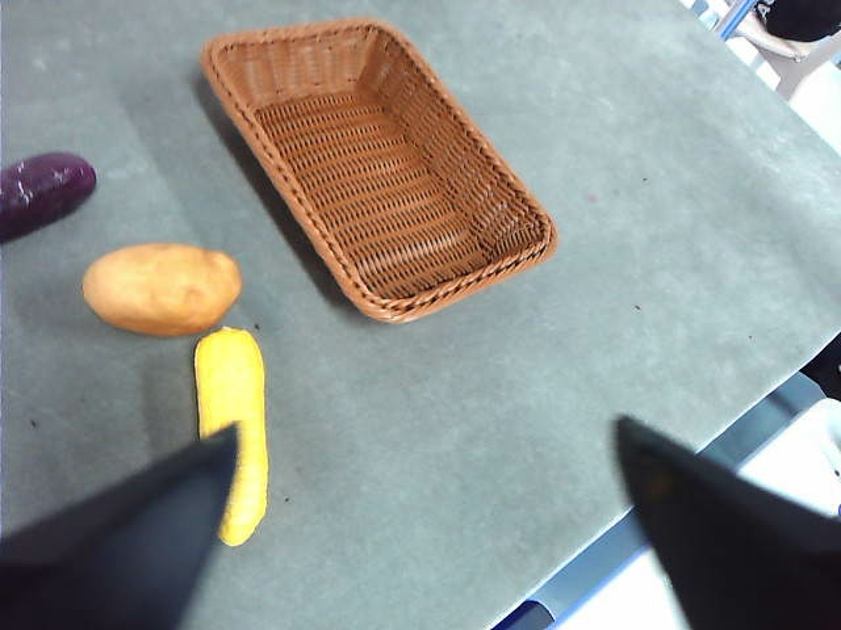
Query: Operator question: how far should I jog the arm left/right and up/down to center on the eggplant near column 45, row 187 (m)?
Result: 0.263 m left and 0.011 m up, then it's aligned.
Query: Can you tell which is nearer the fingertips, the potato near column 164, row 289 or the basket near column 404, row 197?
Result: Closest is the potato.
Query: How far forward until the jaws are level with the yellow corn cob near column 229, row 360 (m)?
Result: About 0.228 m along the axis.
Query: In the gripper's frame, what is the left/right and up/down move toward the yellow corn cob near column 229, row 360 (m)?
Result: The alignment correction needed for the yellow corn cob near column 229, row 360 in the end effector's frame is 0.127 m left and 0.086 m down.
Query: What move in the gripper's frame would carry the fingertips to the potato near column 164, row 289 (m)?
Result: The fingertips will meet the potato near column 164, row 289 after a gripper-frame move of 0.165 m left, 0.043 m down and 0.240 m forward.
